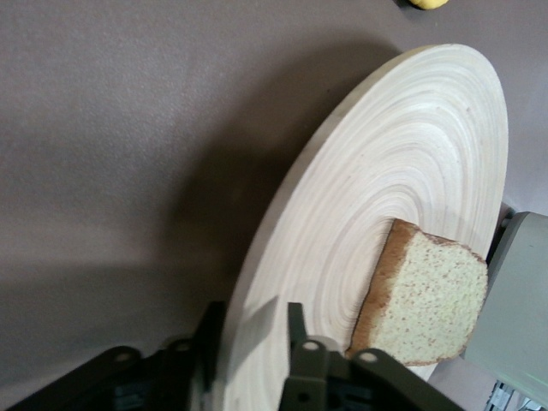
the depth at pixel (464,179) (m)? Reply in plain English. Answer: The distance from the camera to pixel (464,179) is 0.261 meters.
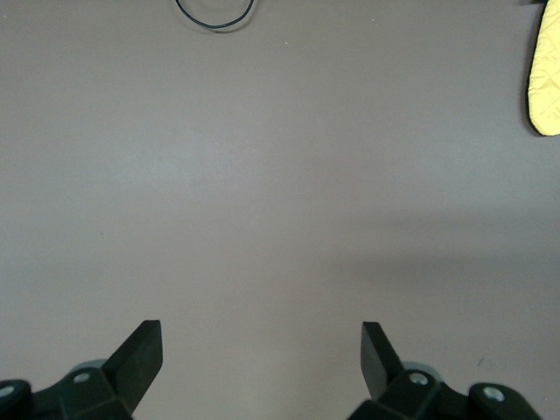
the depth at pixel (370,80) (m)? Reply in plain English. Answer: The distance from the camera to pixel (370,80) is 0.595 meters.
